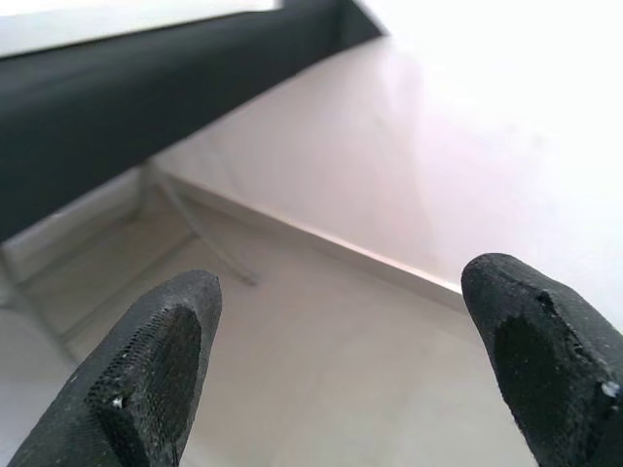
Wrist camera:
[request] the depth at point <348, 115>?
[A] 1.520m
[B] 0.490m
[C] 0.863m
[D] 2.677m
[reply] C
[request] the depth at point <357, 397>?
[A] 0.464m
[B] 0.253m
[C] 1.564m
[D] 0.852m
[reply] D
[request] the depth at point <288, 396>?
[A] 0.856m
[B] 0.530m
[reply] A
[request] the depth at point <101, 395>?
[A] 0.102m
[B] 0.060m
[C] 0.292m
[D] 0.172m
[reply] B
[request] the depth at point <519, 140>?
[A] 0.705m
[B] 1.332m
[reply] A
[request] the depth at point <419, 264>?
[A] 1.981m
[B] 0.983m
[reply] B
